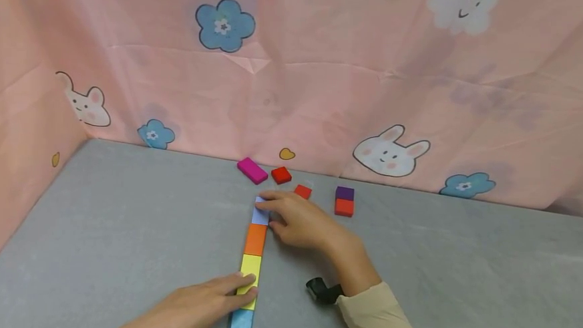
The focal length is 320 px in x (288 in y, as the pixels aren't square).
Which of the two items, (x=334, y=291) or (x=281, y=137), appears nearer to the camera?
(x=334, y=291)

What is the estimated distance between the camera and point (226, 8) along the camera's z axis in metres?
0.454

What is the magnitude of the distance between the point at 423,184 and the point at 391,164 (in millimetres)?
86

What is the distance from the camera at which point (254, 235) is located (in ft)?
1.721

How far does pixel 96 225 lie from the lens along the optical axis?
1.629 ft

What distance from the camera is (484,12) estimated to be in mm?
446

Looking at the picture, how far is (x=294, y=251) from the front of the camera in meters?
0.520

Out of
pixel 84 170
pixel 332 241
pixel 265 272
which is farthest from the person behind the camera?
pixel 84 170

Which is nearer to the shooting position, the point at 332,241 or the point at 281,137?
the point at 332,241

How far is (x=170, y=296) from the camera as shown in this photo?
0.372 m

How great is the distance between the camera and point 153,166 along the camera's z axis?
0.601 m

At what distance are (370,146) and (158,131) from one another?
1.330 ft

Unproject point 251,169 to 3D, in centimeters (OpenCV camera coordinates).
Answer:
(-7.8, 1.2, 62.1)

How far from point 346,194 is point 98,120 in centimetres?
51.0

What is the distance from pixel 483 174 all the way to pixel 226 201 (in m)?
0.465

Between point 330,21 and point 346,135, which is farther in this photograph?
point 346,135

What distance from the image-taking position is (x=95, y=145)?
0.616 metres

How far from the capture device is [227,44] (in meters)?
0.492

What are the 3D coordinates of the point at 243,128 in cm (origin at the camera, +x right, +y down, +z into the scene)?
(-8.9, -7.2, 59.7)

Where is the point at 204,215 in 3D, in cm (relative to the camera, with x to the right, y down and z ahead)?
(-15.1, 9.9, 54.5)

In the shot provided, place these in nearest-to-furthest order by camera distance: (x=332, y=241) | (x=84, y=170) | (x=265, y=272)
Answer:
(x=332, y=241)
(x=265, y=272)
(x=84, y=170)

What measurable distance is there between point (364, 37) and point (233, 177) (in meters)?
0.337

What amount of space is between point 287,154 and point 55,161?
0.432 meters
